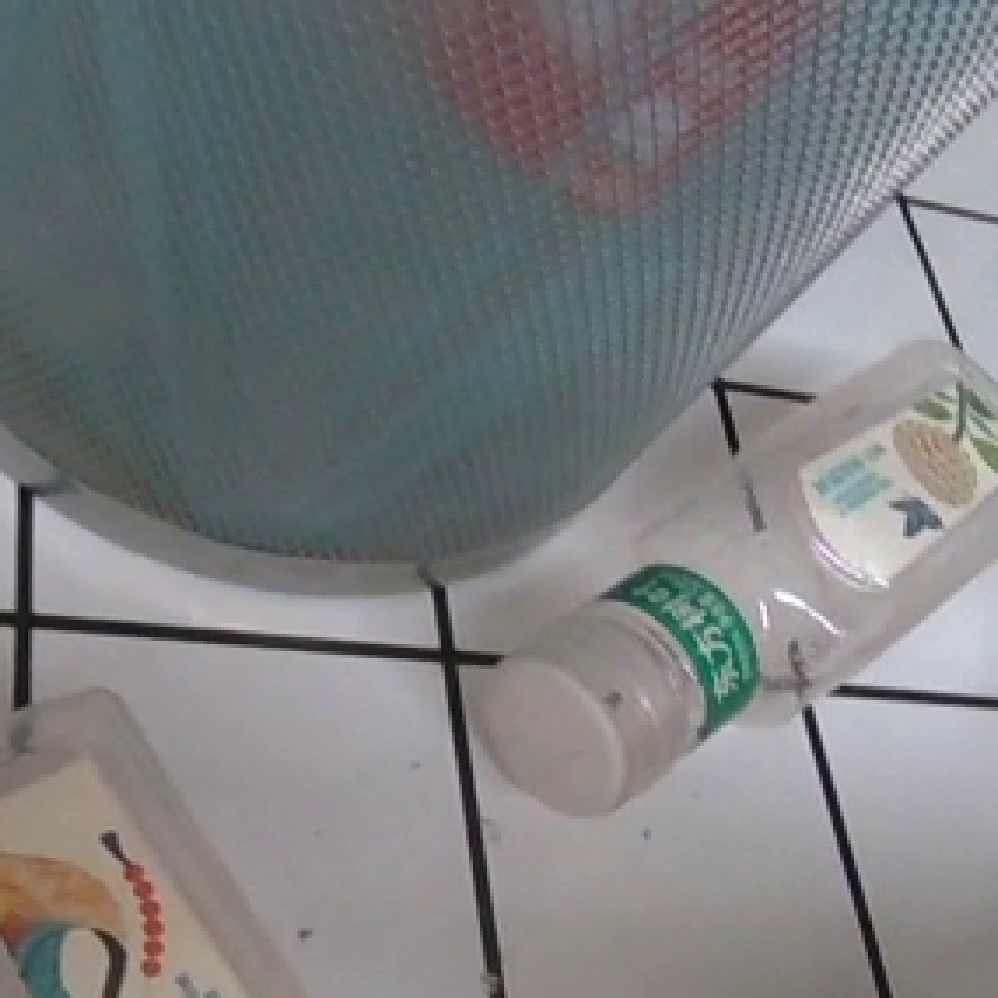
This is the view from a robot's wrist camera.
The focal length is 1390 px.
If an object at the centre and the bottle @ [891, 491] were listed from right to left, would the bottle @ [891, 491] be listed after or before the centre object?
Before
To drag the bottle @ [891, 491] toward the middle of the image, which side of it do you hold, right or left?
Left
